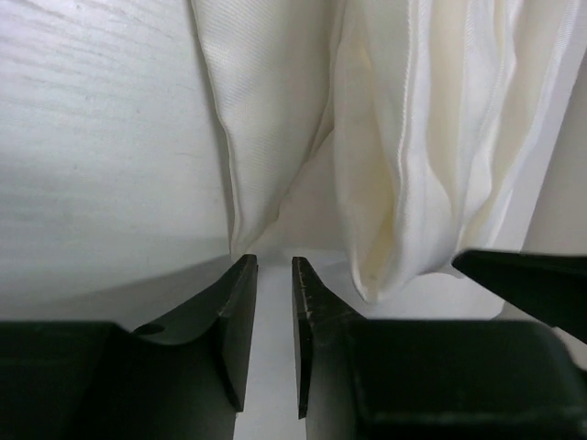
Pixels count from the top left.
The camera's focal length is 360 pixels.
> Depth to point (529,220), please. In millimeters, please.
628 millimeters.
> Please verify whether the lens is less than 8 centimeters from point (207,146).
No.
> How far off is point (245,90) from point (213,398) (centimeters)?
10 centimeters.
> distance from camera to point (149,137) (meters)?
0.11 meters.
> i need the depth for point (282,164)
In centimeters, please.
15 centimeters.
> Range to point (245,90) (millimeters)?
129 millimeters.
